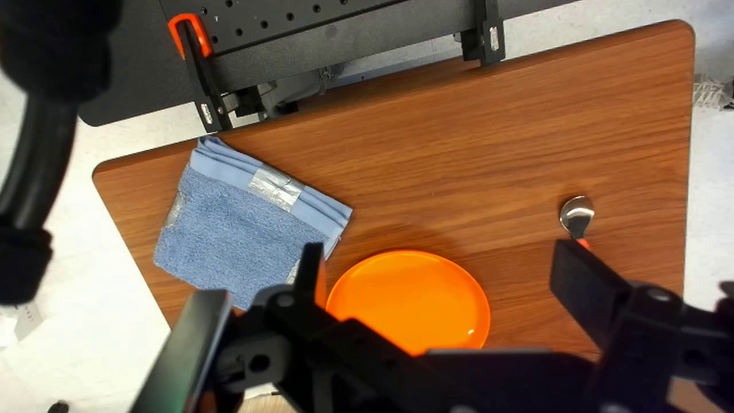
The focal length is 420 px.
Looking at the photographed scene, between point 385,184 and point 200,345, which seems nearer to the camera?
point 200,345

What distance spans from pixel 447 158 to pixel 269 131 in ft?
0.58

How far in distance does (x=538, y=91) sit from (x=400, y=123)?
0.418 feet

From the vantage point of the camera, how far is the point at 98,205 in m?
1.29

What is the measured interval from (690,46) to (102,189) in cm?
58.1

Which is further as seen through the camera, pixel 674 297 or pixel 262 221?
pixel 262 221

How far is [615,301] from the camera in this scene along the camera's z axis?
12.6 cm

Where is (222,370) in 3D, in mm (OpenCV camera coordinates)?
(-30, 34, 89)

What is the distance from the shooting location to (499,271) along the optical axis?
0.46 m

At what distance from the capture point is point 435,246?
455 millimetres

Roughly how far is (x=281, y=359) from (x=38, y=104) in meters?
0.39

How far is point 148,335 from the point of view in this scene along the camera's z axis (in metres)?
1.48

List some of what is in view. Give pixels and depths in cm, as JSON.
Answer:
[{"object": "orange plate", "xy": [410, 299], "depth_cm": 48.1}]

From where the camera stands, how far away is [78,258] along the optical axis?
1.37 meters

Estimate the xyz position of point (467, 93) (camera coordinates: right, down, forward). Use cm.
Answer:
(9.3, -10.6, 38.7)

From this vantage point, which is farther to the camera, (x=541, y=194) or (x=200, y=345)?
(x=541, y=194)

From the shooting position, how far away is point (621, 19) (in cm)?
102.2

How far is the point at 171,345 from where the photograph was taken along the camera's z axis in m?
0.10
